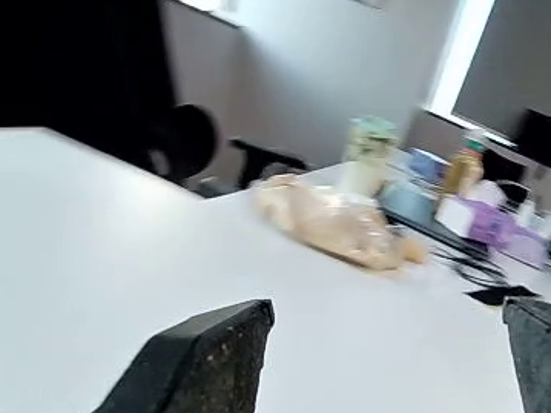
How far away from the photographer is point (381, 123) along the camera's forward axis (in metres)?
0.815

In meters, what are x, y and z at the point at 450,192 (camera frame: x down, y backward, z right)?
(-0.031, -0.881, 0.340)

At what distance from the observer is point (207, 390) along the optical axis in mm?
71

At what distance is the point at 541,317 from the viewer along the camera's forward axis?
73mm

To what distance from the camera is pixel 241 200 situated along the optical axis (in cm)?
69.9

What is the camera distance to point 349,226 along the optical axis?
58.8cm

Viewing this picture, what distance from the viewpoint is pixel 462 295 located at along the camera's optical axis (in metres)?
0.597

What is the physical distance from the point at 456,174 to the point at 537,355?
87.2 cm

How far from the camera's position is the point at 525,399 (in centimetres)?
7.9

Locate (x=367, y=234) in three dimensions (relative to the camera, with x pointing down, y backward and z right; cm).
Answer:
(3.4, -59.4, 11.8)

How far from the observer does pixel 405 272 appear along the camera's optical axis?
0.620m

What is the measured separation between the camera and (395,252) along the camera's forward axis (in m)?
0.627

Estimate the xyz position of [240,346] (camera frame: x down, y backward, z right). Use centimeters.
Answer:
(2.5, -8.4, -0.6)
